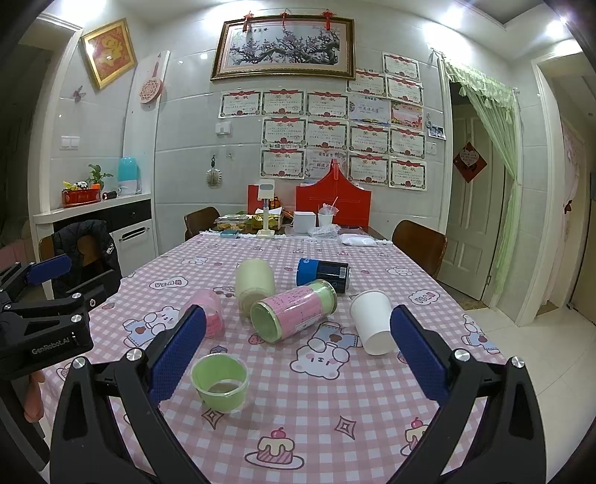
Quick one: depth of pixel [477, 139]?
Approximately 62.4 inches.
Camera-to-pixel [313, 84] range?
Approximately 48.3 inches.
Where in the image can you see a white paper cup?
[373, 328]
